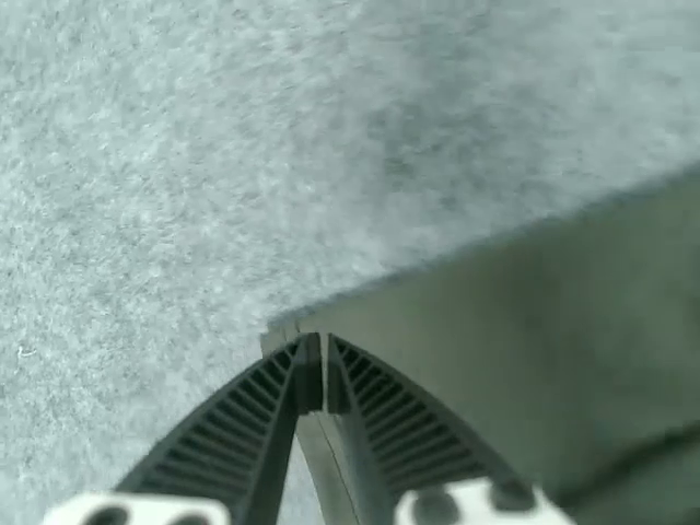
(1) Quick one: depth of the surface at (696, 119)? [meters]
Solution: 0.195m
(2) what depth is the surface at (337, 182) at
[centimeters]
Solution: 21.8cm
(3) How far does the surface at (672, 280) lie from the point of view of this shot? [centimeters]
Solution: 19.9cm
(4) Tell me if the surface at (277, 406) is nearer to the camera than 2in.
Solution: Nope
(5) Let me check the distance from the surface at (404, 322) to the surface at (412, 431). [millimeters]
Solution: 122mm
